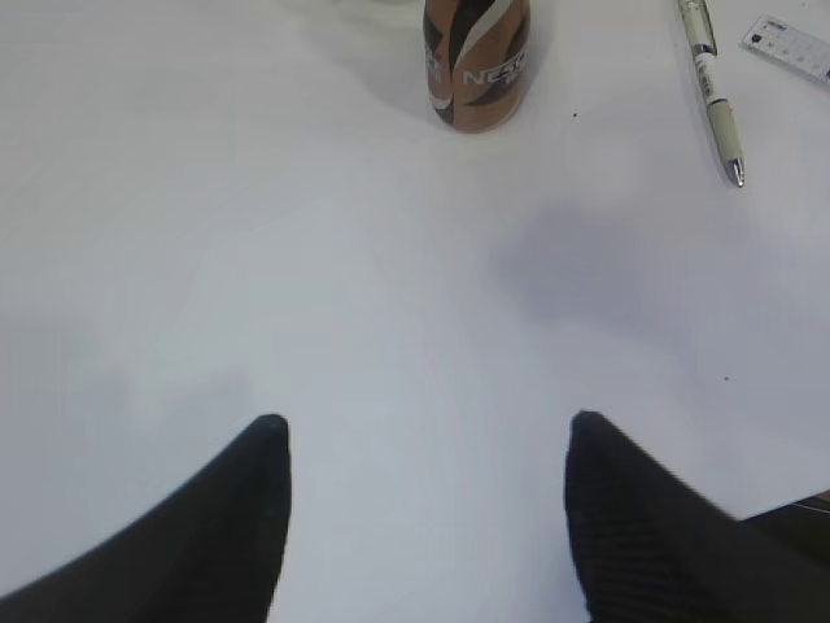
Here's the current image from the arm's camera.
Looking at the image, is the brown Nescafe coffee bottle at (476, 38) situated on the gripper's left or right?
Right, I think.

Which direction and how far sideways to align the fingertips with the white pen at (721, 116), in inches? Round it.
7 inches to the right, more or less.

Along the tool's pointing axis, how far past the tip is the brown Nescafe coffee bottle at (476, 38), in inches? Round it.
The brown Nescafe coffee bottle at (476, 38): 9 inches.

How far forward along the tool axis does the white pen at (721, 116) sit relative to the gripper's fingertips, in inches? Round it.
12 inches forward.

